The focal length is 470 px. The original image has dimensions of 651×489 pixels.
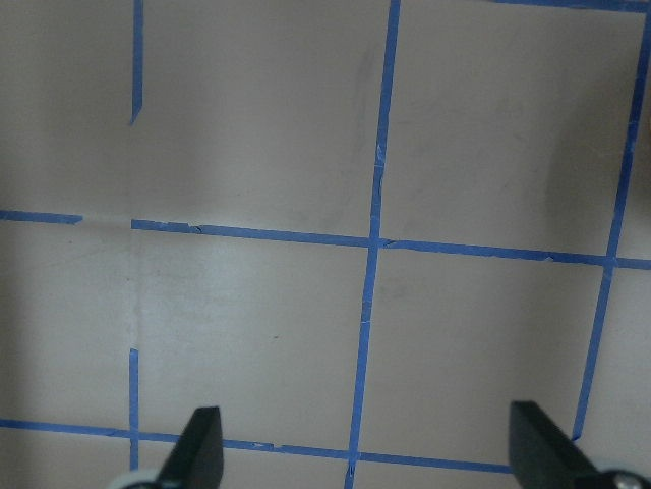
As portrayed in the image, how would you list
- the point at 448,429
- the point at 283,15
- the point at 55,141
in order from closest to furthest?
the point at 283,15
the point at 55,141
the point at 448,429

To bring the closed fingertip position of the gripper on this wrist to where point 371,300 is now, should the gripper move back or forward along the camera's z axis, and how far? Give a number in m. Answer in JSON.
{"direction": "forward", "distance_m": 0.330}

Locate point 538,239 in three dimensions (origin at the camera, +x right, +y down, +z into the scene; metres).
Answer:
(0.210, -0.005, 0.472)

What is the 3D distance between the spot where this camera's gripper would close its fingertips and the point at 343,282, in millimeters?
329

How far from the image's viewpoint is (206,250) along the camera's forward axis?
0.49m

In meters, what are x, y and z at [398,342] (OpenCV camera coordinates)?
(0.074, 0.103, 0.497)

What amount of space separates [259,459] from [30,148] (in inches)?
16.13

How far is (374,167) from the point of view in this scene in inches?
18.36

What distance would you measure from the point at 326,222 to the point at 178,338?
7.96 inches

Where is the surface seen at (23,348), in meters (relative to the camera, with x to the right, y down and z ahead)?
(-0.333, 0.114, 0.517)

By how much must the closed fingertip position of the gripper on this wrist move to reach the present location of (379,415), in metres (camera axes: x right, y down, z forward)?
(0.045, 0.127, 0.352)

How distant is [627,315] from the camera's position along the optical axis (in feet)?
1.58

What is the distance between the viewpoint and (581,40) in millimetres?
438

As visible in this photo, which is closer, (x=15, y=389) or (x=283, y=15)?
(x=283, y=15)

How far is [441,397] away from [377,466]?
106 mm

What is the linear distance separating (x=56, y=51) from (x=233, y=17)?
0.585 feet

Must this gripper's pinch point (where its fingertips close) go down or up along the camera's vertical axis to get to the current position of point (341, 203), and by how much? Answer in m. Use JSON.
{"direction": "up", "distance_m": 0.099}

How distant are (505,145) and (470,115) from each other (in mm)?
44

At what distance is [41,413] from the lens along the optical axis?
530mm

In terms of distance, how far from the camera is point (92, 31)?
455 mm

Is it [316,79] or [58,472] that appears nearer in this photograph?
[316,79]

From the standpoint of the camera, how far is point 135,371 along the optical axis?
51.5 centimetres

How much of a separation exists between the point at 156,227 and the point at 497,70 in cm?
37.0

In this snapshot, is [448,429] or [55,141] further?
[448,429]

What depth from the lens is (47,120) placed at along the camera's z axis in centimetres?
47.2

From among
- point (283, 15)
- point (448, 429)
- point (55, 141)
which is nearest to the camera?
point (283, 15)

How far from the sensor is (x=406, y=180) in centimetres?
46.7
